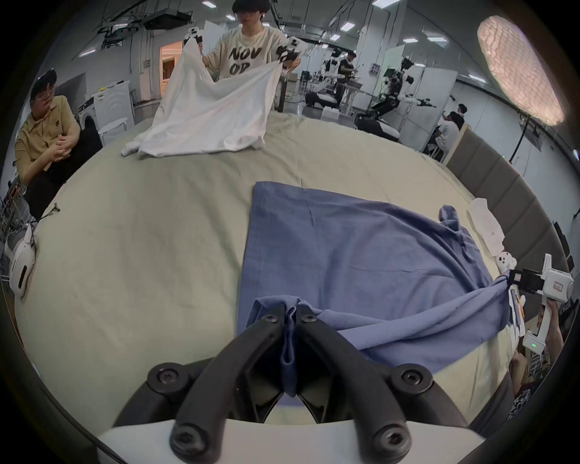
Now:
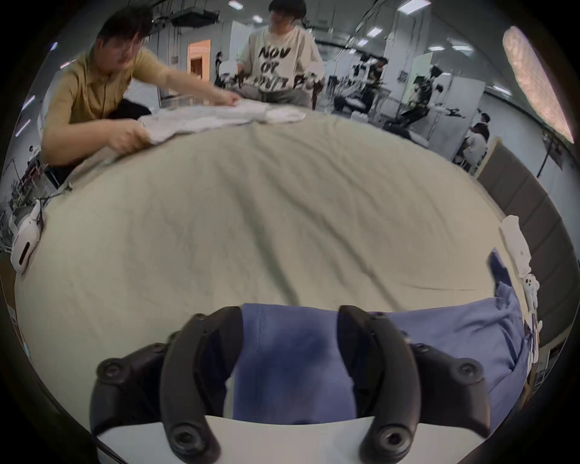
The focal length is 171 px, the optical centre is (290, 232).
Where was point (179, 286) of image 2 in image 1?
[166, 282]
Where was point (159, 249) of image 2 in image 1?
[148, 255]
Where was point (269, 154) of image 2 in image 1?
[233, 165]
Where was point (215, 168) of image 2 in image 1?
[186, 182]
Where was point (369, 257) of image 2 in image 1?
[312, 249]
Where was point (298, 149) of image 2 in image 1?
[258, 157]
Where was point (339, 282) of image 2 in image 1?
[285, 269]
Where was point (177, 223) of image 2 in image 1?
[160, 233]
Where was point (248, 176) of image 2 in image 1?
[214, 188]
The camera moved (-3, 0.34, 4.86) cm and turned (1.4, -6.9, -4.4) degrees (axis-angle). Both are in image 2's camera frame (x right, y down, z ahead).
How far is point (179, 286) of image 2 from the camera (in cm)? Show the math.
Match in image 1: (166, 282)
Lens distortion: too large to triangulate
Depth by eye ~ 12.5 cm
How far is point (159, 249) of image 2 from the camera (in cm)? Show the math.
Match in image 1: (148, 255)
Lens distortion: too large to triangulate
Depth by eye ~ 14.3 cm
